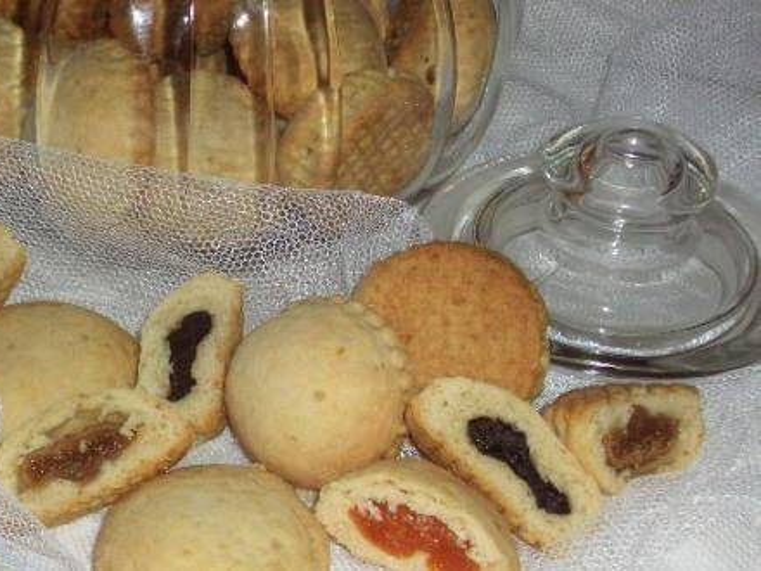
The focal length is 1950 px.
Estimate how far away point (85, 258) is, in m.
0.58
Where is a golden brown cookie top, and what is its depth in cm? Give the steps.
Location: (462, 315)
Opposite edges: (372, 267), (547, 360)
Apparent span = sqrt((547 - 372)^2 + (360 - 267)^2) = 198 px
True span ≈ 5.4 cm
Depth = focal length * true span / apparent span = 1950 * 5.4 / 198 = 53.2 cm
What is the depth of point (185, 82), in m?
0.56
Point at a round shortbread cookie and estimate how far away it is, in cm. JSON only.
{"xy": [45, 357], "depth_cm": 51.4}
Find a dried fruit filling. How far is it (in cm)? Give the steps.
Location: (73, 455)
Opposite edges: (21, 476), (127, 436)
Apparent span = sqrt((127 - 21)^2 + (476 - 436)^2) = 113 px
True span ≈ 2.9 cm
Depth = focal length * true span / apparent span = 1950 * 2.9 / 113 = 50.0 cm
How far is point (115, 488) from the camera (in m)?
0.50
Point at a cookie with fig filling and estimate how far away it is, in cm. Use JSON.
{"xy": [89, 452], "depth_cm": 49.9}
